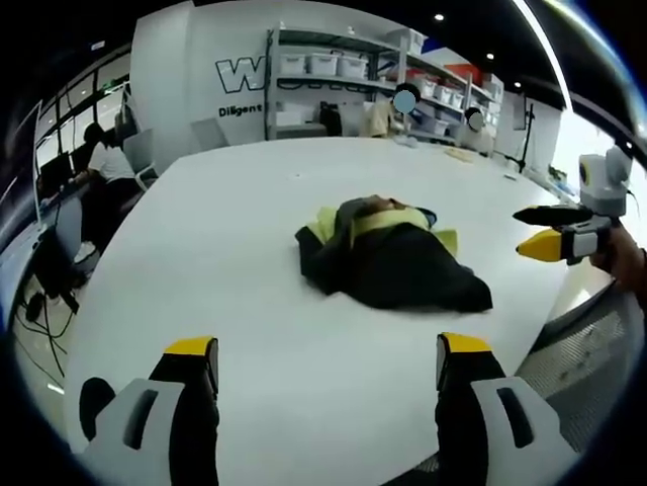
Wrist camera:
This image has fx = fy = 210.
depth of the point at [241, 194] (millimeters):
441
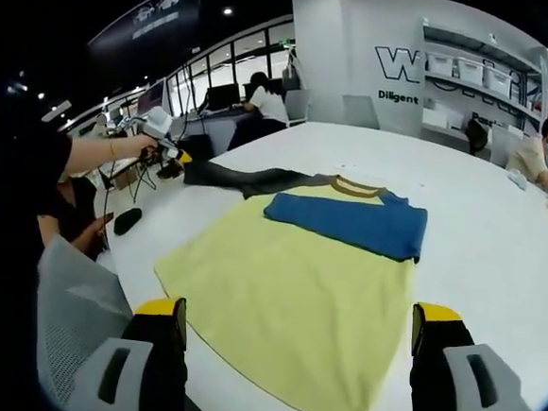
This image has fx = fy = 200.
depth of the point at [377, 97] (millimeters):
2008
